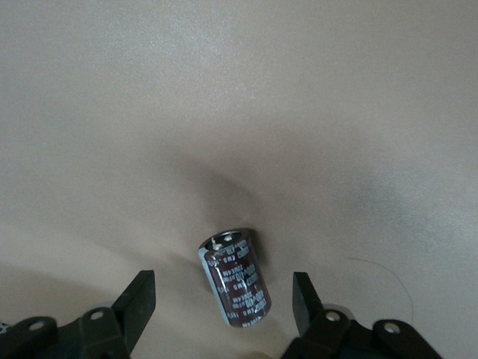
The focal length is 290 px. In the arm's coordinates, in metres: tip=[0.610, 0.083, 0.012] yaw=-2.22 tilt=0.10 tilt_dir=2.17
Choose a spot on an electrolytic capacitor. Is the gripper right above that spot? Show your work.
Electrolytic capacitor: at (235, 278)
Going straight down, the gripper lands at: (223, 292)
Gap right in the image ~ 0.008 m
Gap up in the image ~ 0.014 m
Image right, in the arm's axes = (cos(yaw), sin(yaw)) = (cos(-2.22), sin(-2.22)) = (-0.605, -0.797)
Image up, in the arm's axes = (-sin(yaw), cos(yaw)) = (0.797, -0.605)
Move = gap right * image right + gap up * image up = 0.008 * (-0.605, -0.797) + 0.014 * (0.797, -0.605) = (0.006, -0.015) m
New position = tip + move = (0.610, 0.083) + (0.006, -0.015) = (0.616, 0.068) m
Length of the move = sqrt(0.006**2 + (-0.015)**2) = 0.016 m
Lined up (within 0.02 m)? 0.016 < 0.02, so yes
